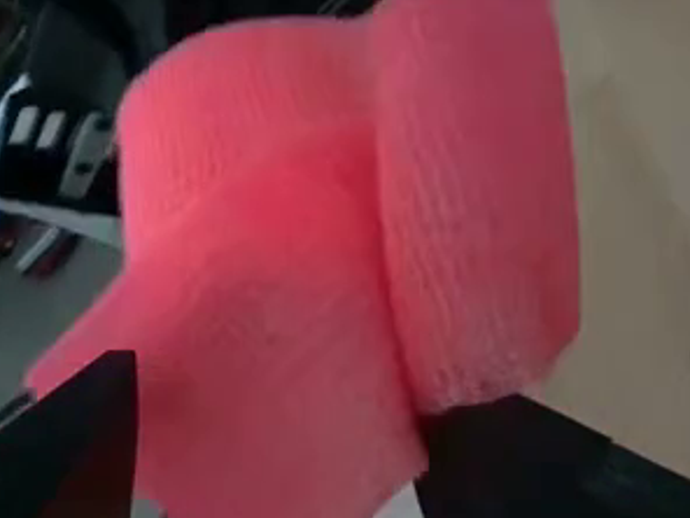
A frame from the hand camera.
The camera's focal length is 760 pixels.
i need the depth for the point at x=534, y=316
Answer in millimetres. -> about 98 mm
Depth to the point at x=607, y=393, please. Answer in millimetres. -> about 343 mm
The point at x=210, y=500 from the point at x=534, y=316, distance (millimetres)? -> about 50 mm
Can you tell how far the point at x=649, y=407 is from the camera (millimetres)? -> about 328 mm
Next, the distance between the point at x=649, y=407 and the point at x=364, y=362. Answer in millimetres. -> about 259 mm
